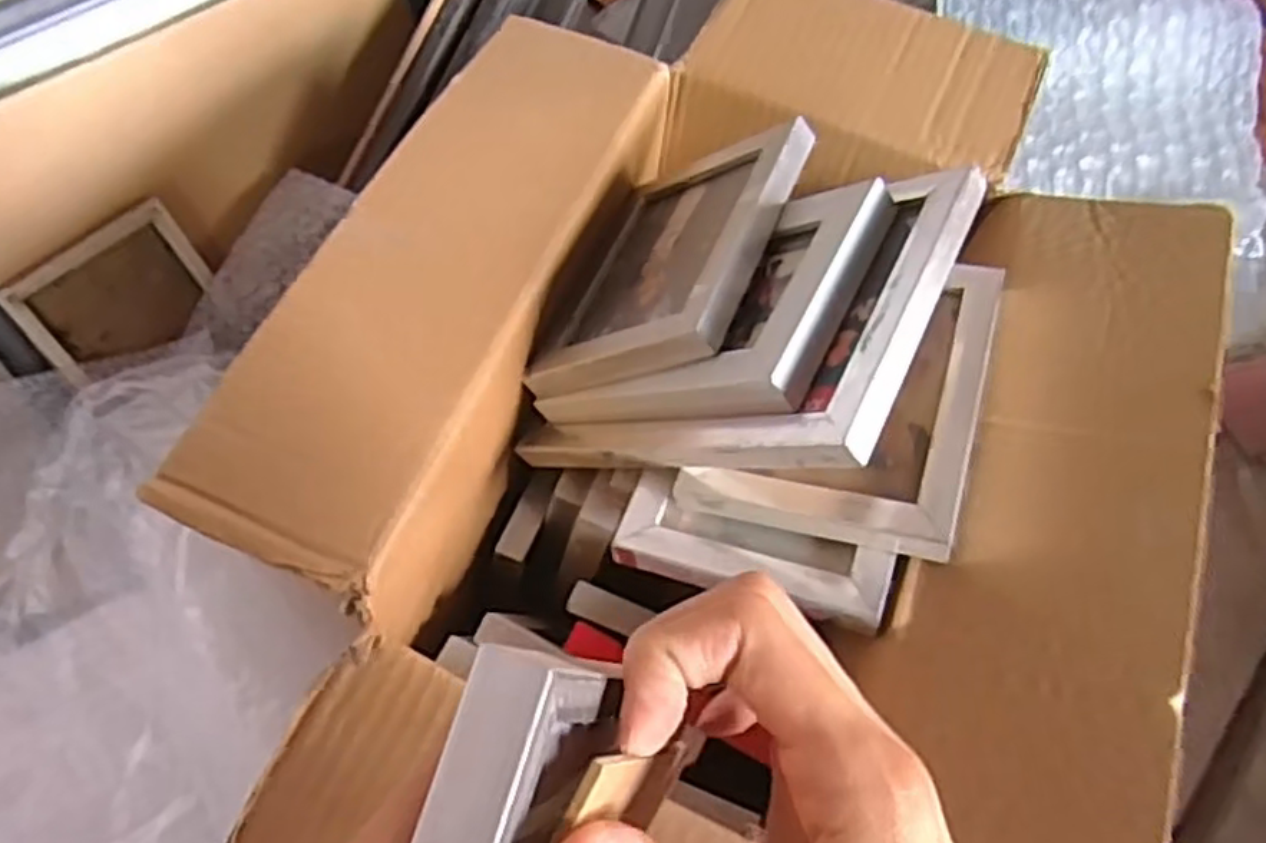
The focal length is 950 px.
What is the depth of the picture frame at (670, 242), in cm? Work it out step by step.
Endpoints: (528, 389), (808, 125)
Physical span ≈ 19.0 cm
Span in the image = sqrt((808 - 528)^2 + (389 - 125)^2) = 385 px
Distance from the camera = focal length * physical span / span in the image = 950 * 19.0 / 385 = 46.9 cm
